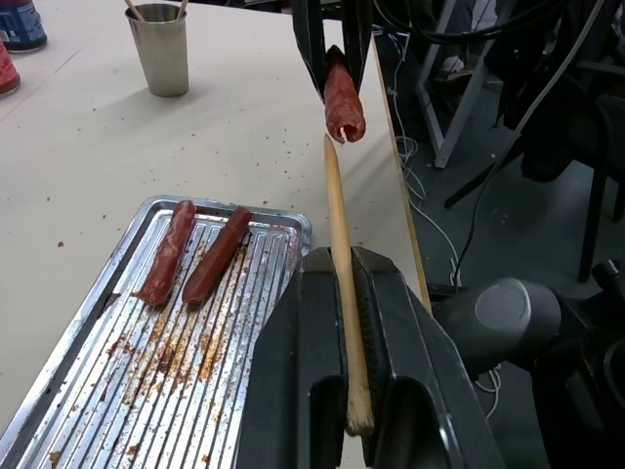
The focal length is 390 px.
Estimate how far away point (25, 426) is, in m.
0.194
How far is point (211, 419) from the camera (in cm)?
20.5
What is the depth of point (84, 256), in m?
0.289
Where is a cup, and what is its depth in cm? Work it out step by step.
Location: (162, 51)
Edge pixels: (137, 49), (186, 47)
Span in the image = √((186 - 137)² + (49 - 47)²) = 49 px
Physical span ≈ 5.3 cm
Depth = focal length · physical span / span in the image = 390 · 5.3 / 49 = 42.2 cm
